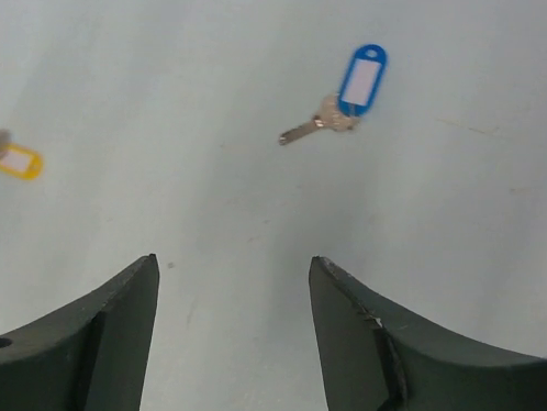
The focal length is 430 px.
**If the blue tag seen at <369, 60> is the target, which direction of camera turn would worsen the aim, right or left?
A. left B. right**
A

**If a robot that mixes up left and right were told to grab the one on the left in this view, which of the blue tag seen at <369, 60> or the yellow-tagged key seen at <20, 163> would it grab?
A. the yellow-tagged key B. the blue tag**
B

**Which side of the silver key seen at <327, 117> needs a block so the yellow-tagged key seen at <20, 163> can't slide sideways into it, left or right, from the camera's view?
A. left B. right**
A

